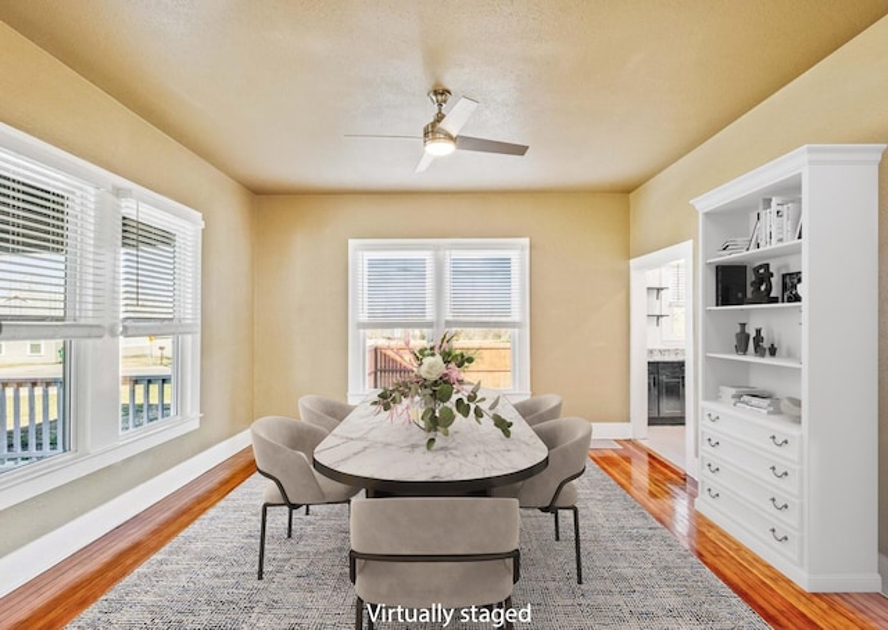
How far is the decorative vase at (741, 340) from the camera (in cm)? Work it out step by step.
Edges: (742, 322), (742, 354)
Real span: about 20.9 cm
Span in pixels = 354 - 322 = 32 px
Focal length: about 490 px
Distance from the camera = focal length * real span / span in pixels = 490 * 20.9 / 32 = 320.0 cm
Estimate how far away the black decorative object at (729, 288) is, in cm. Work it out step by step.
Edges: (731, 264), (731, 305)
Real span: about 27.2 cm
Span in pixels = 305 - 264 = 41 px
Distance from the camera = focal length * real span / span in pixels = 490 * 27.2 / 41 = 325.1 cm
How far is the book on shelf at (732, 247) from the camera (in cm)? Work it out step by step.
Edges: (718, 249), (750, 244)
Real span: about 21.0 cm
Span in pixels = sqrt((750 - 718)^2 + (249 - 244)^2) = 32 px
Distance from the camera = focal length * real span / span in pixels = 490 * 21.0 / 32 = 321.6 cm
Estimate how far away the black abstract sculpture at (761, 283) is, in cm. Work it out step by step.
Edges: (763, 262), (763, 303)
Real span: about 24.9 cm
Span in pixels = 303 - 262 = 41 px
Distance from the camera = focal length * real span / span in pixels = 490 * 24.9 / 41 = 297.6 cm
